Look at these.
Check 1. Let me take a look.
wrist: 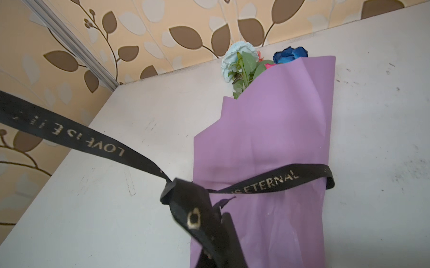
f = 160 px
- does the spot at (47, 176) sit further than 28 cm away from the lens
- yes
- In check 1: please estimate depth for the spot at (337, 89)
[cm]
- 31.4 cm
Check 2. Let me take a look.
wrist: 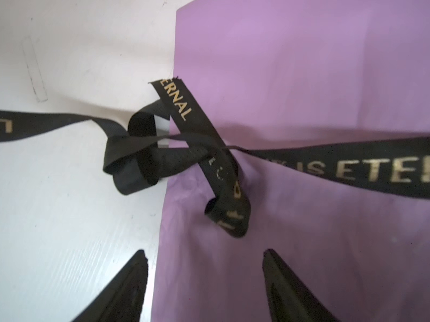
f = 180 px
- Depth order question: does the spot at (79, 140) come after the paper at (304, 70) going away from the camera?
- yes
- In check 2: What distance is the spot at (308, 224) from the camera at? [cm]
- 10.2 cm
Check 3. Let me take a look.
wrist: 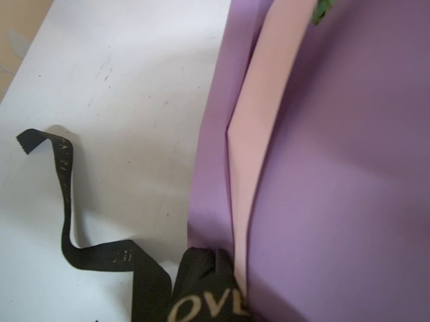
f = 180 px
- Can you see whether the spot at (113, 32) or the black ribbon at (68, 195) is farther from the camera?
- the spot at (113, 32)
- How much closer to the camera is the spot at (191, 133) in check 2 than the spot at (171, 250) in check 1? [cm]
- 12.4 cm
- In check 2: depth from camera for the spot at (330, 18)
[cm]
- 11.0 cm
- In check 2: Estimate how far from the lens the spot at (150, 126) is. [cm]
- 15.5 cm
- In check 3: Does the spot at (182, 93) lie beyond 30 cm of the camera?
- no
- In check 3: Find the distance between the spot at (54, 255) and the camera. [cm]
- 20.1 cm
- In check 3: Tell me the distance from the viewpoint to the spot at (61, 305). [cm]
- 18.1 cm
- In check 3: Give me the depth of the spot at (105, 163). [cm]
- 21.0 cm
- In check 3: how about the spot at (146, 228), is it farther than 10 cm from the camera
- yes
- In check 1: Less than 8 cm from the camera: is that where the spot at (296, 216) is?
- no
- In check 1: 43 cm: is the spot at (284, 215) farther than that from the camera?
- no
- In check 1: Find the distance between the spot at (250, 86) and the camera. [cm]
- 28.8 cm
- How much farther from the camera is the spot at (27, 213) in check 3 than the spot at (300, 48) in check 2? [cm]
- 12.1 cm
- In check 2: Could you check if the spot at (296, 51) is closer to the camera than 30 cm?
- yes
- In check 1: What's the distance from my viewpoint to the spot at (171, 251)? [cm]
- 25.8 cm
